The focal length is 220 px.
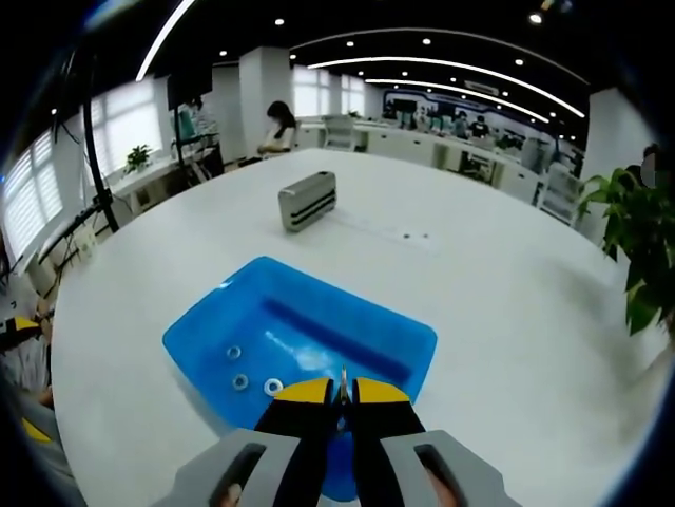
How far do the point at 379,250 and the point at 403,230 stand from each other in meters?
0.074

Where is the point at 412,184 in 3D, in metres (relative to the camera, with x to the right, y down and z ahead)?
(0.192, -0.230, 0.535)

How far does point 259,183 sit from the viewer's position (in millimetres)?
539

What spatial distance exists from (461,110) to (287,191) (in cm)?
552.8

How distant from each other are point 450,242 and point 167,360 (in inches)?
16.00

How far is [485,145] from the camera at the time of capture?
3087mm

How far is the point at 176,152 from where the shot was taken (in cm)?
147.1

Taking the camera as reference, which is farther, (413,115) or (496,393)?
(413,115)

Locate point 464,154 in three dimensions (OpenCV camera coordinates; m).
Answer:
(2.529, -2.372, 3.564)

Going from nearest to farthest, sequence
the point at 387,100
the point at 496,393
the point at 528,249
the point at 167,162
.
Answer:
1. the point at 496,393
2. the point at 528,249
3. the point at 167,162
4. the point at 387,100

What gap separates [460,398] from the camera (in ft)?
0.471

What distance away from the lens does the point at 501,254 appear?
0.995 feet

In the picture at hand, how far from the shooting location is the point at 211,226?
35.9 cm

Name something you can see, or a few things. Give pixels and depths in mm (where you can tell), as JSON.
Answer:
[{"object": "plant", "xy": [633, 242]}, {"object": "thin tweezers", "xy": [344, 378]}, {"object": "container", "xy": [348, 327], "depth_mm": 178}]

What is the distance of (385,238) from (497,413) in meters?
0.269

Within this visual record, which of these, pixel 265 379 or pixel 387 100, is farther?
pixel 387 100

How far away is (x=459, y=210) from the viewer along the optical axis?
0.423m

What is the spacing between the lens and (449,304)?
0.224 metres
